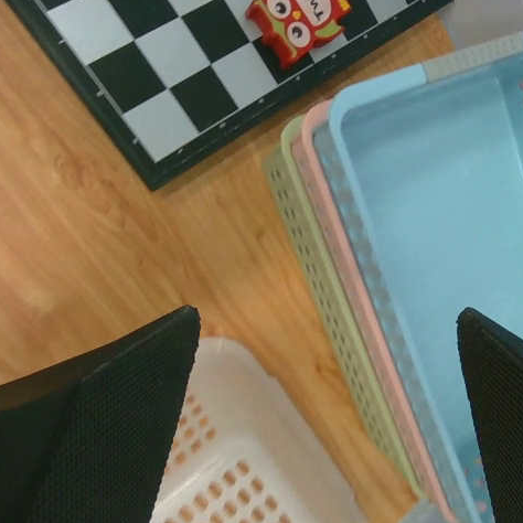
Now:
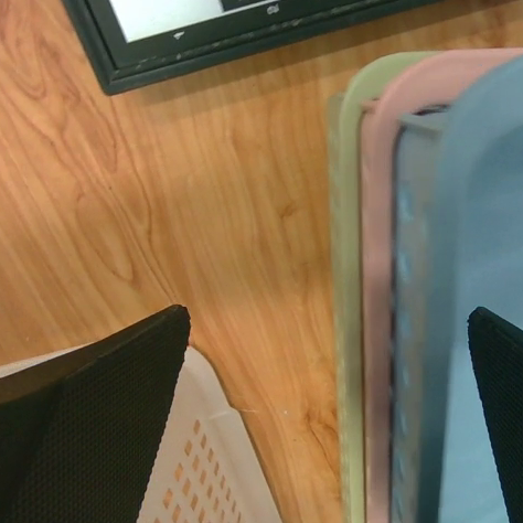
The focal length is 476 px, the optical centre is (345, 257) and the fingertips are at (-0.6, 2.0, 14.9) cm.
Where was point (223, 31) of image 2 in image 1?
[202, 142]
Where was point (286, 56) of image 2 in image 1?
[232, 149]
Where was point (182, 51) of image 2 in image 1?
[185, 157]
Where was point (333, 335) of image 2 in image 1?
[315, 305]
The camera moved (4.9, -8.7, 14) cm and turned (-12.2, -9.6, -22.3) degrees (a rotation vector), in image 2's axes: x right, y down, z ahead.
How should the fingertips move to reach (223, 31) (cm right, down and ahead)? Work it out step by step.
Same point in image 1: (202, 142)
Lens distortion: small
With the camera's turn undone = (202, 142) rotated by (12.2, 9.6, 22.3) degrees = (352, 0)
Parallax in x = 352 − 223 = 129 px
Pixels from centre = 352 − 345 = 7 px
Depth = (focal length × move right − pixels from centre × move ahead) ÷ parallax = (476 × 4.9 − 7 × 14) ÷ 129 = (2332.4 − 98) ÷ 129 = 2234.4 ÷ 129 = 17.3 cm
Right of the camera = (x − centre x) × depth ÷ focal length = (223 − 345) × 17.3 ÷ 476 = -4.4 cm
Down from the camera = (y − centre y) × depth ÷ focal length = (31 − 257) × 17.3 ÷ 476 = -8.2 cm
From the fingertips = (right, down, depth) − fingertips = (-4.4, -8.2, 17.3) − (-0.6, 2.0, 14.9) = (-3.8, -10.2, 2.4) cm
Between the fingers? no
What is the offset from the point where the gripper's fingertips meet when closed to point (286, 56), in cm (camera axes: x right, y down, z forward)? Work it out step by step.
Same point in image 1: (232, 149)
Lens distortion: small
With the camera's turn undone = (232, 149) rotated by (12.2, 9.6, 22.3) degrees = (379, 18)
Parallax in x = 379 − 286 = 93 px
Pixels from centre = 379 − 345 = 34 px
Depth = (focal length × move right − pixels from centre × move ahead) ÷ parallax = (476 × 4.9 − 34 × 14) ÷ 93 = (2332.4 − 476) ÷ 93 = 1856.4 ÷ 93 = 20.0 cm
Right of the camera = (x − centre x) × depth ÷ focal length = (286 − 345) × 20.0 ÷ 476 = -2.5 cm
Down from the camera = (y − centre y) × depth ÷ focal length = (56 − 257) × 20.0 ÷ 476 = -8.4 cm
From the fingertips = (right, down, depth) − fingertips = (-2.5, -8.4, 20.0) − (-0.6, 2.0, 14.9) = (-1.9, -10.4, 5.1) cm
Between the fingers? no
